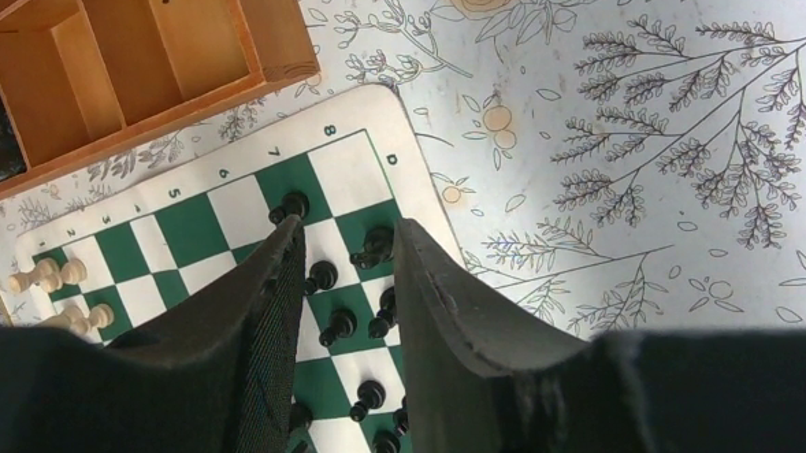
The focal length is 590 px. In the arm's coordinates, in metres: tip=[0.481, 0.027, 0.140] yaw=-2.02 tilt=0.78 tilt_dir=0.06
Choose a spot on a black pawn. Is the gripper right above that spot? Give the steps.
Black pawn: pixel (370, 392)
Going straight down, the gripper lands at: (482, 142)
Gap right in the picture ≈ -0.055 m
Gap up in the picture ≈ -0.140 m
Picture right, in the arm's axes = (cos(yaw), sin(yaw)) = (cos(-2.02), sin(-2.02)) = (-0.434, -0.901)
Picture up, in the arm's axes = (-sin(yaw), cos(yaw)) = (0.901, -0.434)
Move = gap right × picture right + gap up × picture up = -0.055 × (-0.434, -0.901) + (-0.140) × (0.901, -0.434) = (-0.102, 0.110) m
New position = tip + move = (0.481, 0.027) + (-0.102, 0.110) = (0.379, 0.137) m
Distance to move = √((-0.102)² + 0.110²) = 0.150 m
Lined up (within 0.02 m)? 0.150 ≥ 0.02, so no
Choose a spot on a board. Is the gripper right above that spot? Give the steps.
Board: pixel (164, 234)
Going straight down, the gripper lands at: (482, 142)
Gap right in the picture ≈ -0.192 m
Gap up in the picture ≈ -0.071 m
Picture right, in the arm's axes = (cos(yaw), sin(yaw)) = (cos(-2.02), sin(-2.02)) = (-0.434, -0.901)
Picture up, in the arm's axes = (-sin(yaw), cos(yaw)) = (0.901, -0.434)
Move = gap right × picture right + gap up × picture up = -0.192 × (-0.434, -0.901) + (-0.071) × (0.901, -0.434) = (0.019, 0.204) m
New position = tip + move = (0.481, 0.027) + (0.019, 0.204) = (0.500, 0.231) m
Distance to move = √(0.019² + 0.204²) = 0.205 m
Lined up (within 0.02 m)? 0.205 ≥ 0.02, so no
